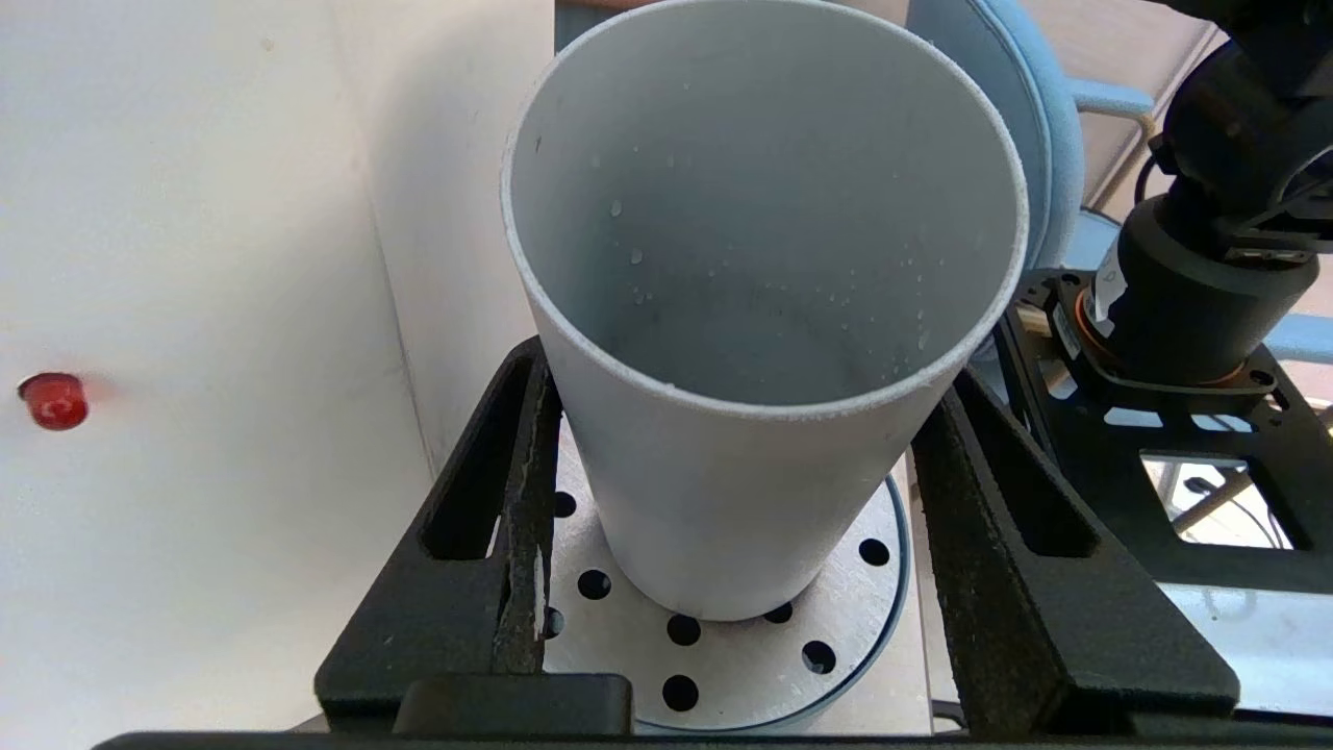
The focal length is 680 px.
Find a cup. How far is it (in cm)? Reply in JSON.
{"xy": [765, 196], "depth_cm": 14.8}
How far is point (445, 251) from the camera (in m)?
0.14
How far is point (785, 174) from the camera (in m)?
0.14
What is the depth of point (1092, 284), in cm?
39.1
